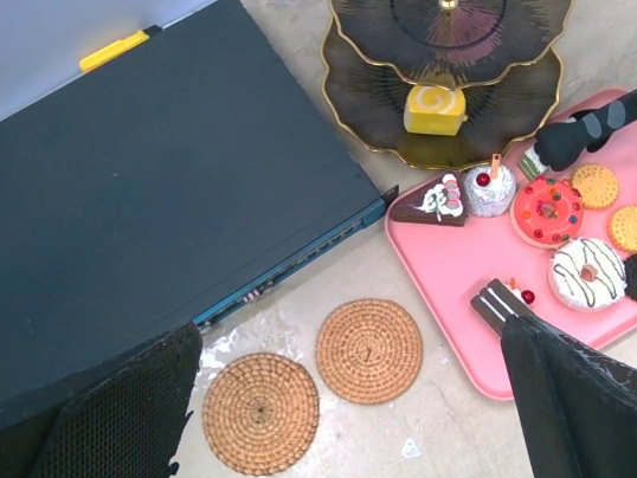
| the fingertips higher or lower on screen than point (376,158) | lower |
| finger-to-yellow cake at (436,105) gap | 38.6cm |
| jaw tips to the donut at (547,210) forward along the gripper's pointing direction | 26.6cm |
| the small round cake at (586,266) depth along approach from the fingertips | 21.8cm |
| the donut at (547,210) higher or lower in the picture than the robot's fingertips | higher |
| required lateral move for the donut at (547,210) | right |
